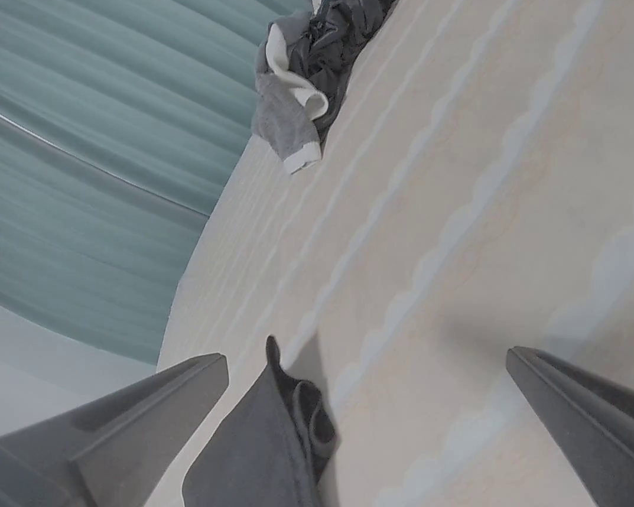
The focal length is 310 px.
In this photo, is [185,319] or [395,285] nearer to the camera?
[395,285]

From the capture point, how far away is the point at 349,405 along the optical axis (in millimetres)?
176

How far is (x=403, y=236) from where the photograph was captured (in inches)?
7.21

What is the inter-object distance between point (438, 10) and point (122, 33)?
1.66 metres

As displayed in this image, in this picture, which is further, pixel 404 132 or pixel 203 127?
pixel 203 127

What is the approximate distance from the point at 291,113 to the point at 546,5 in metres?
0.31

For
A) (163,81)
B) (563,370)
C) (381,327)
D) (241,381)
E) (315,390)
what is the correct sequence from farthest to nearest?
(163,81)
(241,381)
(315,390)
(381,327)
(563,370)

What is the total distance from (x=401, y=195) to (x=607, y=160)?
12.8 cm

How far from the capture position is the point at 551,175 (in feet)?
0.34

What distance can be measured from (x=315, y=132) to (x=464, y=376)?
1.080 ft

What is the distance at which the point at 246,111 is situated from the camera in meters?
1.52

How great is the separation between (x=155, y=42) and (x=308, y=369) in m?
1.70

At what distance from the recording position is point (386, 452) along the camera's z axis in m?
0.14

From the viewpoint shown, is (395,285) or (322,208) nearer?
(395,285)

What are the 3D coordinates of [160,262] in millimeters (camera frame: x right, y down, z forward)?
(-1053, 83, 1989)

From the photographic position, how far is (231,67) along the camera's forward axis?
137.4 centimetres

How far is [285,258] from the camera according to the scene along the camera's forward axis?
348 millimetres

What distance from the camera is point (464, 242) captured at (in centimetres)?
14.0

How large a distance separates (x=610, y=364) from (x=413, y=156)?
170mm

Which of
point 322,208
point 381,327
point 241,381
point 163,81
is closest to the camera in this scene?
point 381,327

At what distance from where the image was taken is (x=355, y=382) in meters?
0.18

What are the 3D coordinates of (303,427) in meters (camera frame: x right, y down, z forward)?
(-0.011, 0.111, 0.186)

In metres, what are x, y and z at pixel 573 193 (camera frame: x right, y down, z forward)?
(0.100, -0.020, 0.093)
